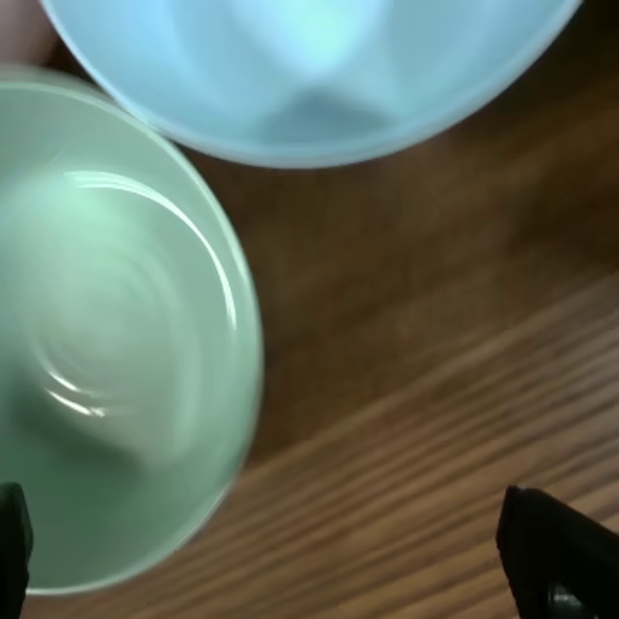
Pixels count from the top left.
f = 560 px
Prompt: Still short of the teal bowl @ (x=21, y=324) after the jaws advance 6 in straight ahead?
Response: No.

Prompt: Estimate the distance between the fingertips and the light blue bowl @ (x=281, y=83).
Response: The fingertips are 4.5 in from the light blue bowl @ (x=281, y=83).

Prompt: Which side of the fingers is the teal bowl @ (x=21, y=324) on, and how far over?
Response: Approximately 3.3 in left.

